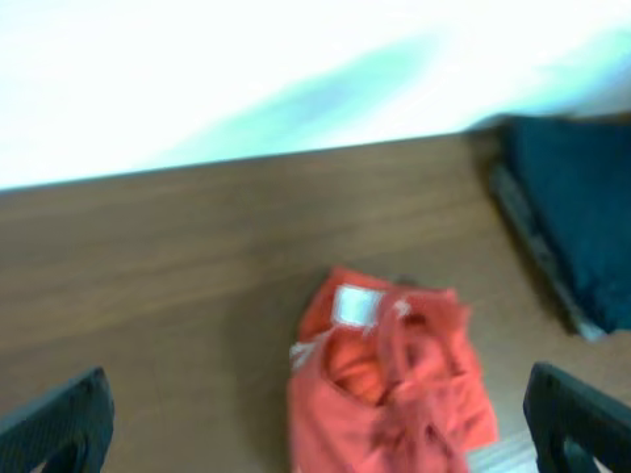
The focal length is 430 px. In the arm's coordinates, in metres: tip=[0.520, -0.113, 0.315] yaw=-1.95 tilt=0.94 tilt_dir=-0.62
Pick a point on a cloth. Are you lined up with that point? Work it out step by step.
Cloth: pixel (392, 413)
Where the gripper would land, going straight down: (200, 426)
Error right in the image ≈ 0.153 m
Error up in the image ≈ 0.013 m
Image right, in the arm's axes = (cos(yaw), sin(yaw)) = (cos(-1.95), sin(-1.95)) = (-0.370, -0.929)
Image up, in the arm's axes = (-sin(yaw), cos(yaw)) = (0.929, -0.370)
Move = error right · image right + error up · image up = 0.153 · (-0.370, -0.929) + 0.013 · (0.929, -0.370) = (-0.045, -0.147) m
Goal = tip + move = (0.520, -0.113) + (-0.045, -0.147) = (0.475, -0.260) m
Distance to move = √((-0.045)² + (-0.147)²) = 0.154 m
Lined up (within 0.02 m)? 0.154 ≥ 0.02, so no
